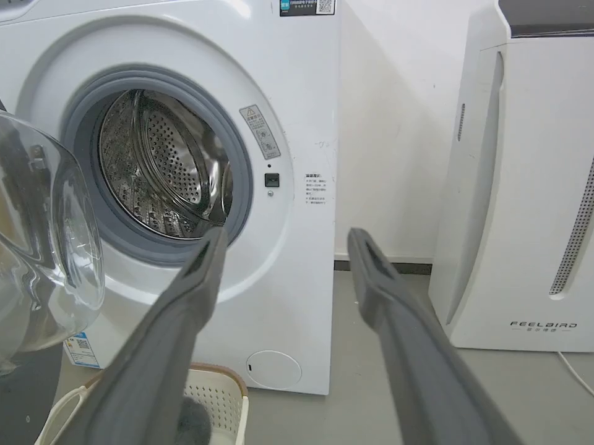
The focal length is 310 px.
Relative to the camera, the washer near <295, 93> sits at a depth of 399 mm.
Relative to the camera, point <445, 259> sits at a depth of 793 mm.
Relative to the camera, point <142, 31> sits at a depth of 402 mm.
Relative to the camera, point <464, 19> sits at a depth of 779 mm.
